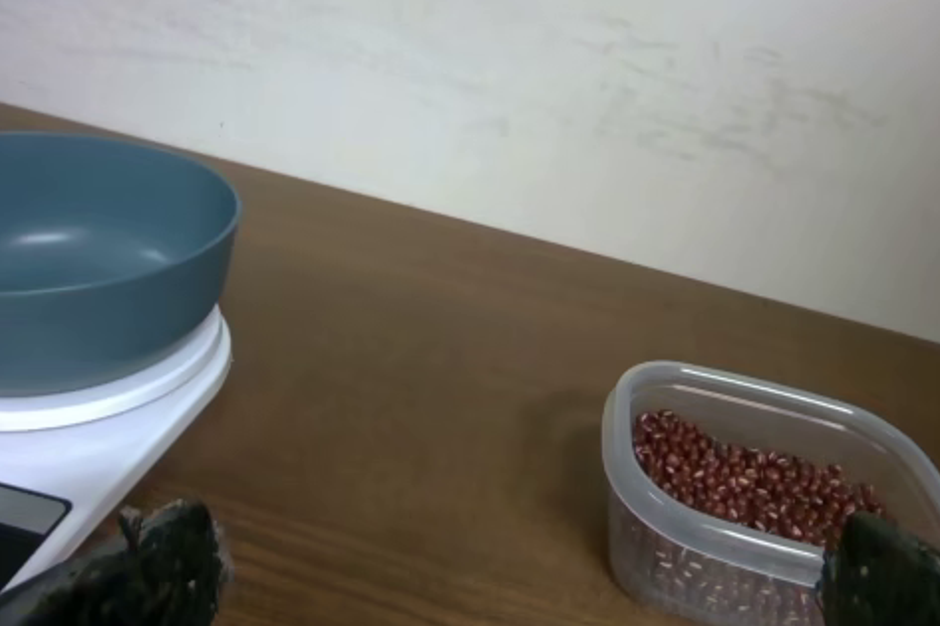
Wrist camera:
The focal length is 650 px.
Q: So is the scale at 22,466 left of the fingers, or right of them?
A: The answer is left.
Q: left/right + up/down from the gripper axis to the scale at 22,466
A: It's 207 mm to the left and 97 mm down.
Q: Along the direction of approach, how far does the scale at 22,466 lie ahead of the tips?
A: Estimated 135 mm.
